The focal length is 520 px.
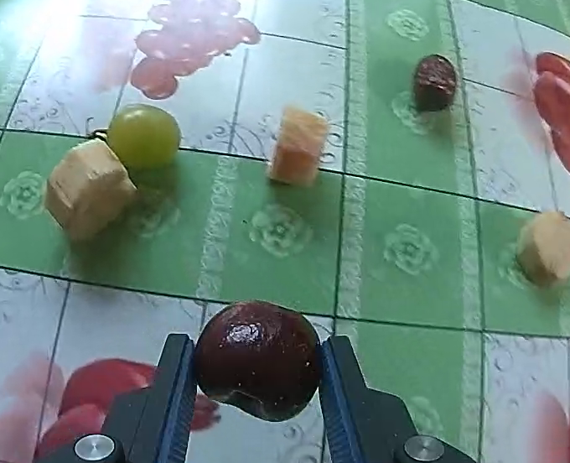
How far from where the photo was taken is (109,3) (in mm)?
224

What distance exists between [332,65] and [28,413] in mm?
193

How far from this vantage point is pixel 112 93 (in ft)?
0.67

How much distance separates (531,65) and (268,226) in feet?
0.61

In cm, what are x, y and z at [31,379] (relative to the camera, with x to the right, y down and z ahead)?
(-8.6, 5.1, 15.6)

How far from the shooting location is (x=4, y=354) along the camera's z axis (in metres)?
0.16

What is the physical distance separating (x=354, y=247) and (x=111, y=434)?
130mm

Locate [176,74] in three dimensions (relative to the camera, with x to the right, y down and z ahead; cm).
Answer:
(-4.6, -6.8, 21.3)

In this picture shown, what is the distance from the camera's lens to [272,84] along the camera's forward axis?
0.22 metres

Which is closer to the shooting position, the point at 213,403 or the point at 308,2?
the point at 213,403

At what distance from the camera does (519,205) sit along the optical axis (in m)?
0.22

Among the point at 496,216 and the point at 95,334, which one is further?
the point at 496,216

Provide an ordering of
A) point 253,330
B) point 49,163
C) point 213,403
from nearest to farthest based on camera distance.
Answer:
point 253,330 → point 213,403 → point 49,163

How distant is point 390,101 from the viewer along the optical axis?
22.8 centimetres

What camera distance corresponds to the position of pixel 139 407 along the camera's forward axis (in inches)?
3.56

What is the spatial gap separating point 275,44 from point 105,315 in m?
0.14

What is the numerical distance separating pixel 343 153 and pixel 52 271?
124 millimetres

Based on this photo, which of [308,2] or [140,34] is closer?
[140,34]

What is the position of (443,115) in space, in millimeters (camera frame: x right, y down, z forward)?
(75, -54, 231)

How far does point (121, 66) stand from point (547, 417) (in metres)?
0.23

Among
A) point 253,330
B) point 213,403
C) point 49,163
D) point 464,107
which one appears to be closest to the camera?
point 253,330

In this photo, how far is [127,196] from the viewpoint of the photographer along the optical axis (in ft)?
0.58

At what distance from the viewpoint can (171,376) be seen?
10.0 centimetres
